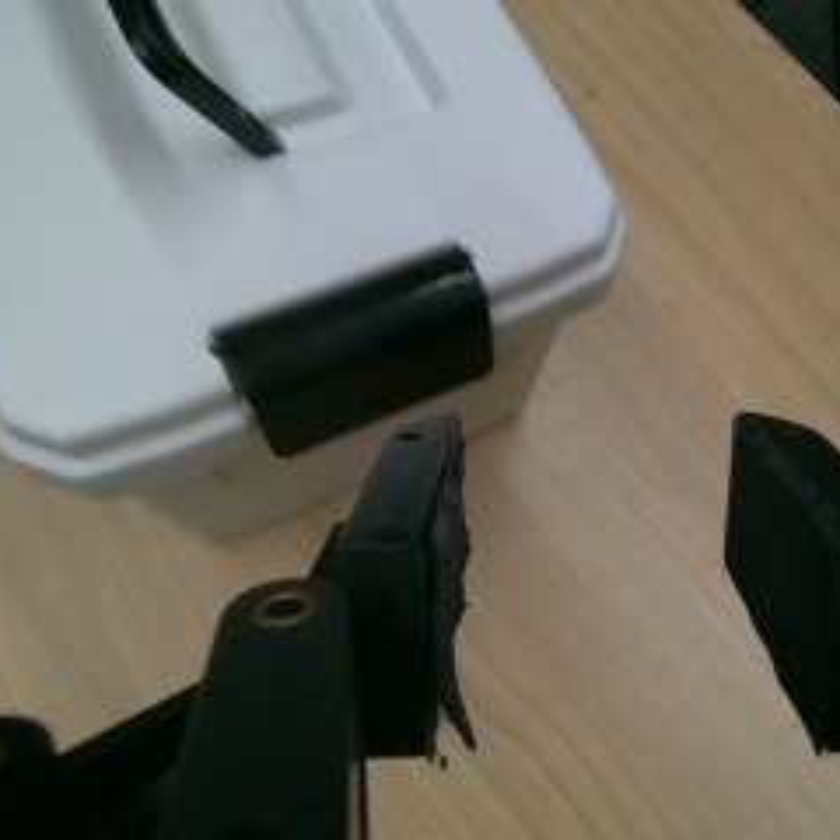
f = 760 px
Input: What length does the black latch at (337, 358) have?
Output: 0.063m.
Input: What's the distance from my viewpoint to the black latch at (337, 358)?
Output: 0.181m.
